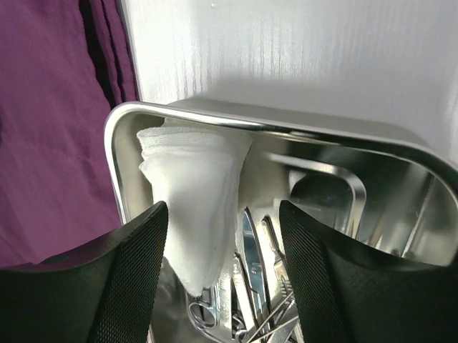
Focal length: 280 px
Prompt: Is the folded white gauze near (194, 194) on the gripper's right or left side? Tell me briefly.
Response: Left, as far as I can tell.

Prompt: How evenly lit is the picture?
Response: It's unevenly lit, with a bright white surface at the top and darker areas around the gripper and inside the container.

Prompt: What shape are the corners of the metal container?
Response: Rounded

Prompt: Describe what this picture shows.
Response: Two dark gripper fingers reach over a shiny metal tray holding a folded white cloth or gauze and several metal instruments, with purple fabric to the left and a pale surface behind.

